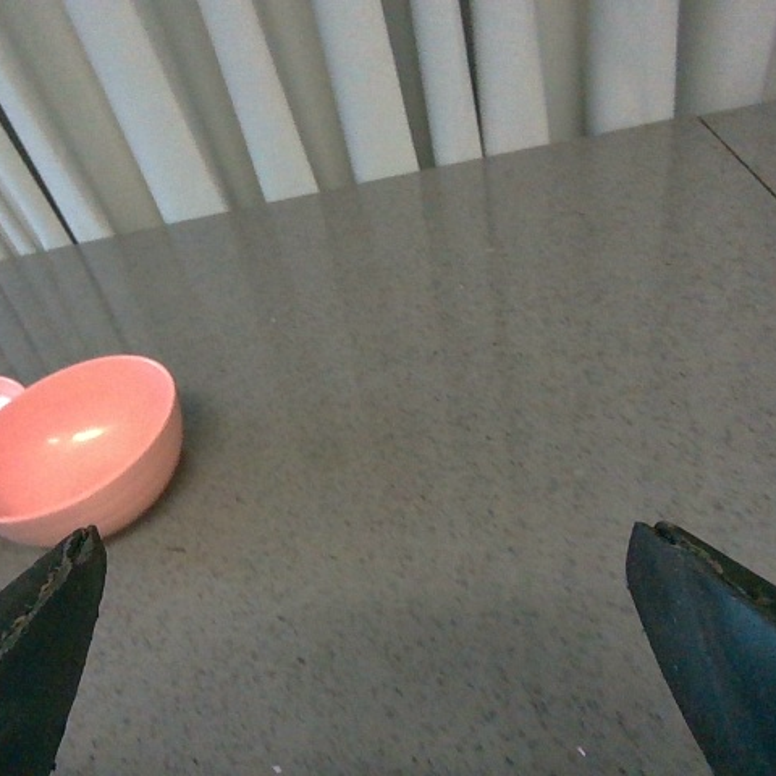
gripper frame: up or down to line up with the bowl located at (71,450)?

Down

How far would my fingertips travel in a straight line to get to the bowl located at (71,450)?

Approximately 0.353 m

